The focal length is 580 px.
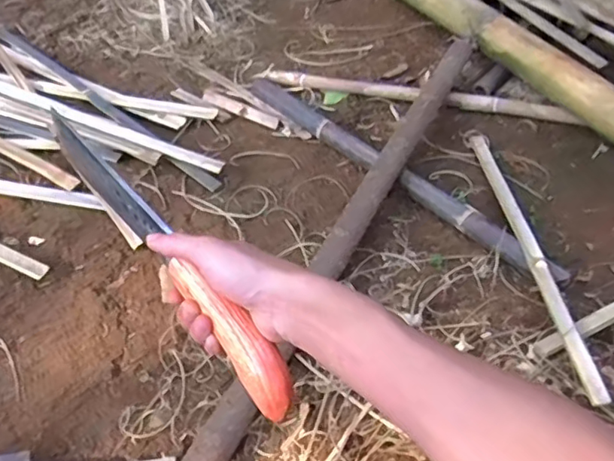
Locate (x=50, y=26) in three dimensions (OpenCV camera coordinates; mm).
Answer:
(-733, -582, 1649)

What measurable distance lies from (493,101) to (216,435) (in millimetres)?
978

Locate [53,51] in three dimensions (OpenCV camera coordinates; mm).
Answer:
(-697, -490, 1582)

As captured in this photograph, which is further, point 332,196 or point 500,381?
point 332,196

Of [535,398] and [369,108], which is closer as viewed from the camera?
[535,398]

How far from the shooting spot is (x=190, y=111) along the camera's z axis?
1380 mm

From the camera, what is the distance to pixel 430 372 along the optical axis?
368 mm

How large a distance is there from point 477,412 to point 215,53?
4.549ft

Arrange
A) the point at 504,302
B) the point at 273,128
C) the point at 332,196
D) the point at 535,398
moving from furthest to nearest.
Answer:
1. the point at 273,128
2. the point at 332,196
3. the point at 504,302
4. the point at 535,398

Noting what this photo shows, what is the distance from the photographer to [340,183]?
1.248 meters

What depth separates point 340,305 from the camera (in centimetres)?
39.5

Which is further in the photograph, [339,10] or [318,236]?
[339,10]

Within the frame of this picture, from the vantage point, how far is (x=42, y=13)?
66.41 inches

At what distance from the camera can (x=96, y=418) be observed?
908 mm

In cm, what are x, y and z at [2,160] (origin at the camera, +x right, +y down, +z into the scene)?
(-66.8, -15.3, 126.5)

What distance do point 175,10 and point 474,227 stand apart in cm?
106.8

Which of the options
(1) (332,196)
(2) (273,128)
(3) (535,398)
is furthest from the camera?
(2) (273,128)

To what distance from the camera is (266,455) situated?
862 millimetres

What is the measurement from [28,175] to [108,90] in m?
0.306

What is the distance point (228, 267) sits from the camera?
0.417m

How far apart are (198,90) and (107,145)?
1.061ft

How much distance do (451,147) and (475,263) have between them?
337mm

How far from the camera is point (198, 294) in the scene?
0.447 metres
